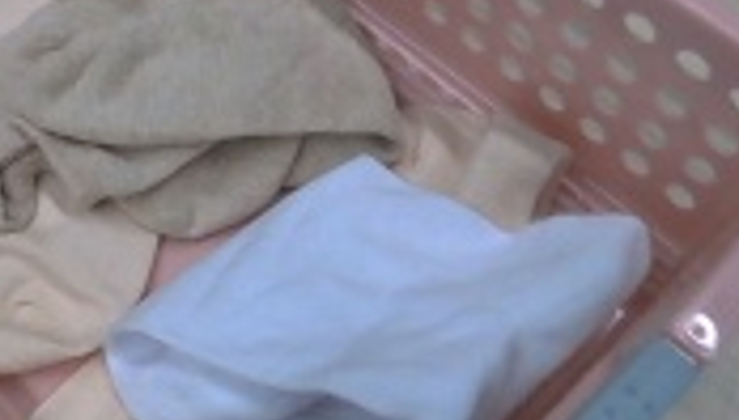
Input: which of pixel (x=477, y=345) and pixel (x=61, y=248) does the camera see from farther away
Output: Given pixel (x=477, y=345) and pixel (x=61, y=248), the farther one from the lens is pixel (x=61, y=248).
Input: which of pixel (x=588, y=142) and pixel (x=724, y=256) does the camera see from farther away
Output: Given pixel (x=588, y=142) and pixel (x=724, y=256), the farther one from the lens is pixel (x=588, y=142).
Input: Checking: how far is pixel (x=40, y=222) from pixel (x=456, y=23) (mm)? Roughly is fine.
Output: The straight-line distance between pixel (x=40, y=222) and pixel (x=456, y=23) is 142 millimetres.
